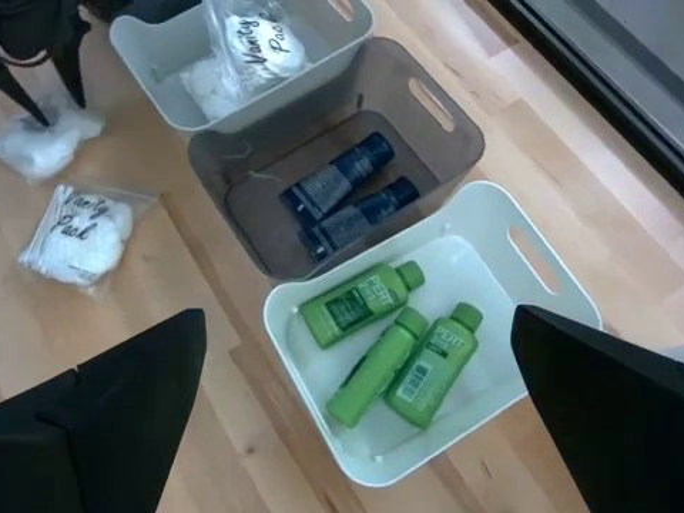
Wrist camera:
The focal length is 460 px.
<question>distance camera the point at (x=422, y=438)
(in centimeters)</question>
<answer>Looks like 33.3 centimeters.</answer>
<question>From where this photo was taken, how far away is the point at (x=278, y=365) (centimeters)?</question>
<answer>Looks like 36.8 centimeters.</answer>
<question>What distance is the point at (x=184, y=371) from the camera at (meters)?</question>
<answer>0.093 meters or so.</answer>
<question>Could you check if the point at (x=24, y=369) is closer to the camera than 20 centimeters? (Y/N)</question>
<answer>N</answer>
